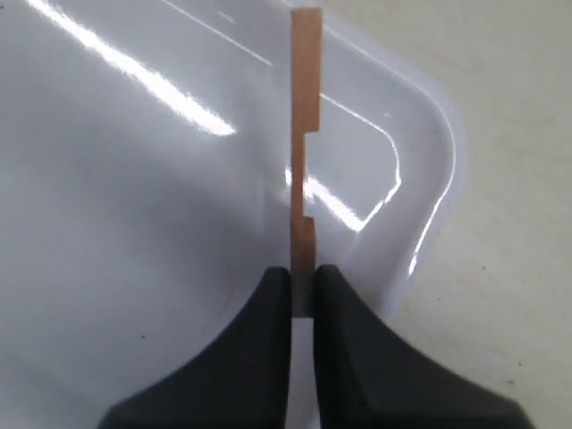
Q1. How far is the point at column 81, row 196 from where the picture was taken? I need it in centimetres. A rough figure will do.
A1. 13

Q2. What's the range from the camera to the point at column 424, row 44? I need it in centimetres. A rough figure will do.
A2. 14

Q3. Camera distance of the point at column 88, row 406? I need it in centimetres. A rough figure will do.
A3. 14

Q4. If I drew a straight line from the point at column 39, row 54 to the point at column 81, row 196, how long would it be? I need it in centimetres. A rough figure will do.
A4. 4

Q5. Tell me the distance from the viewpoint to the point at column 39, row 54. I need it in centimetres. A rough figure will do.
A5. 13

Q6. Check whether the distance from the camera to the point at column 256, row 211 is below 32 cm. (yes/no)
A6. Yes

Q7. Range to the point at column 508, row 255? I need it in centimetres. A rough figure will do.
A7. 16

